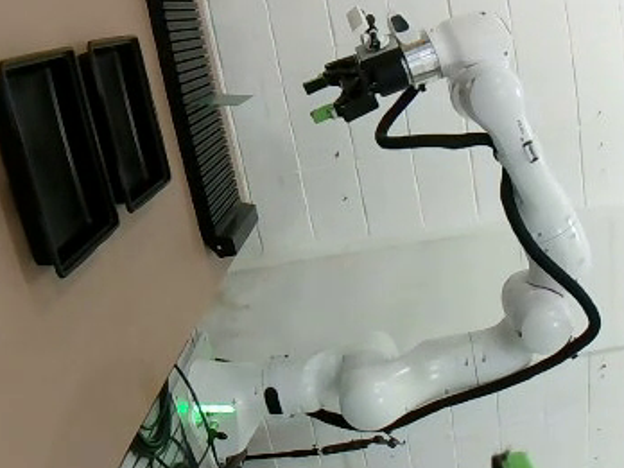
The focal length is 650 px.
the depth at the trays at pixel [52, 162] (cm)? 57.9 centimeters
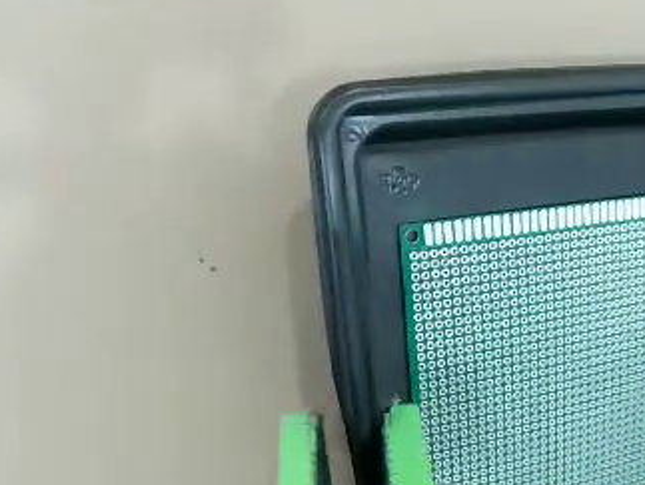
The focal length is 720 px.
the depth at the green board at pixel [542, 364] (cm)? 16.8 centimeters
